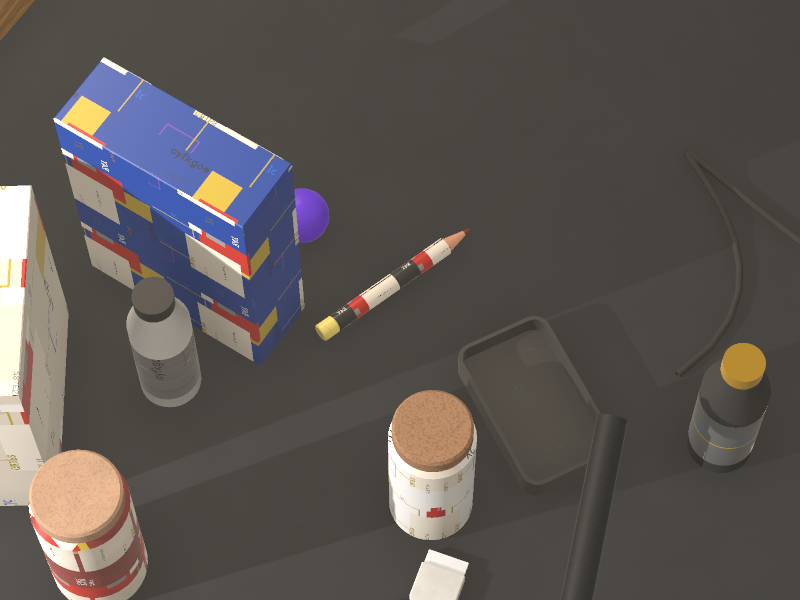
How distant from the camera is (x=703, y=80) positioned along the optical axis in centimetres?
191.1

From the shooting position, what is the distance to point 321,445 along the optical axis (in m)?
1.771

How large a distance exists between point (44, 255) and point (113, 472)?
0.187 meters

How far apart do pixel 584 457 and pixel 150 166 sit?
40.1cm

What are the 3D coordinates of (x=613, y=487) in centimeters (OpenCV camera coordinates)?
(14.9, 13.0, 163.7)

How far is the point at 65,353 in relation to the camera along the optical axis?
1.799 metres

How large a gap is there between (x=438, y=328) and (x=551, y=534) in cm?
18.8

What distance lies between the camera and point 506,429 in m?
1.773

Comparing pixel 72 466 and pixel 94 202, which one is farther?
pixel 94 202

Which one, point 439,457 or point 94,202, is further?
point 94,202

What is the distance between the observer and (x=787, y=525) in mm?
1742

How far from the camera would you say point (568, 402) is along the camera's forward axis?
1783mm

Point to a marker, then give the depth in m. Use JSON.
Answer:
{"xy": [388, 286], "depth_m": 1.814}

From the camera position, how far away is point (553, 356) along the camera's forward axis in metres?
1.800

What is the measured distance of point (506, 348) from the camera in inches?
70.97

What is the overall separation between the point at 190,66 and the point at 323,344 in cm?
27.4

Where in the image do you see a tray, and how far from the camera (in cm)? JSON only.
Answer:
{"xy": [531, 403], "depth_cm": 178.2}

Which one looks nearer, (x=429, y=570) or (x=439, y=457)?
(x=439, y=457)

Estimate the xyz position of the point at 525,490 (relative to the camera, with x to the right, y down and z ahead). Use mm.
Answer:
(93, 142, 1752)
